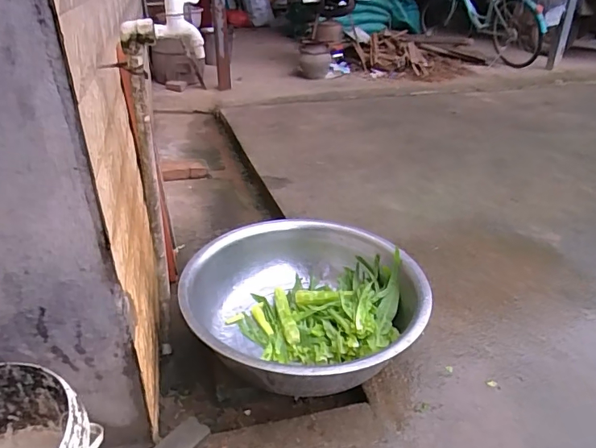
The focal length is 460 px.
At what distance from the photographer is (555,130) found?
2.051 m

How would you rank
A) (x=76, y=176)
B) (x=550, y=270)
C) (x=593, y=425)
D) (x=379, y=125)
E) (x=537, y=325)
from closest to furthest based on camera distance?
(x=76, y=176), (x=593, y=425), (x=537, y=325), (x=550, y=270), (x=379, y=125)

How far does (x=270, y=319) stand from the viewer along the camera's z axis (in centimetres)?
110.8

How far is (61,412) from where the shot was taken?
65.8 centimetres

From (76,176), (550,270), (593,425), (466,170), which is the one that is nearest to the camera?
(76,176)

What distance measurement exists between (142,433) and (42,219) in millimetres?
457

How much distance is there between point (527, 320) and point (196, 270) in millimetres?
790

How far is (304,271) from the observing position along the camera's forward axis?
1.263 m

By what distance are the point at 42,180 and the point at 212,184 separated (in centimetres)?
141.7

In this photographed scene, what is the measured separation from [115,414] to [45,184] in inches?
17.43

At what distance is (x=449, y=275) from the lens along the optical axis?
128.2 cm

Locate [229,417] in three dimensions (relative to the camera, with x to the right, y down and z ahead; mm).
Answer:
(-143, 403, 956)

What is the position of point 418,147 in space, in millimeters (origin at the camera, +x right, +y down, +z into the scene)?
(520, -332, 1983)

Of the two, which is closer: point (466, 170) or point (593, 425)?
point (593, 425)

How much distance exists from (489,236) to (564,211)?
0.349 metres

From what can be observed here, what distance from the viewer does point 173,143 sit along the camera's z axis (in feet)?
8.165

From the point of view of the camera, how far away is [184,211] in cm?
172.1

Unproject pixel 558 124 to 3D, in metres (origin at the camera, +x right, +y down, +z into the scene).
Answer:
(1.184, -0.452, 2.086)

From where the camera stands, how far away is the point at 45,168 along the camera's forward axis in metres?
0.570

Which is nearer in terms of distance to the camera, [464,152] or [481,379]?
[481,379]

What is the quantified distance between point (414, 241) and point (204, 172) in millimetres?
1031

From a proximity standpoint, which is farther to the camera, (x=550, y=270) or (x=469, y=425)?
(x=550, y=270)

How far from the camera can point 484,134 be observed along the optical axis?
2040 millimetres
